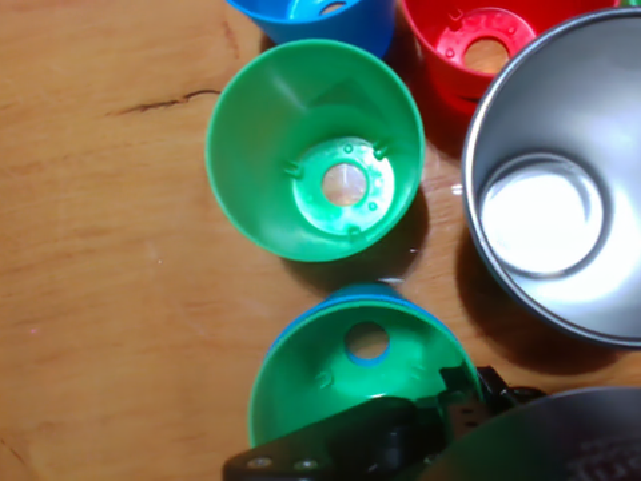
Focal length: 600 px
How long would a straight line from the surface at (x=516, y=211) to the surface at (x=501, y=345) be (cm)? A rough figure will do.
about 7 centimetres
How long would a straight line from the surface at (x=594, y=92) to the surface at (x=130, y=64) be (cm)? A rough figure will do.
about 23 centimetres
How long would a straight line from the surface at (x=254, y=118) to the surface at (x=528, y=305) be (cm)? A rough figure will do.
about 13 centimetres
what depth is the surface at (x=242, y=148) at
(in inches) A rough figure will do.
about 10 inches
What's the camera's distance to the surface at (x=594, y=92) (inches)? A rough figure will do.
about 8 inches
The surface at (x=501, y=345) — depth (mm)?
about 287 millimetres
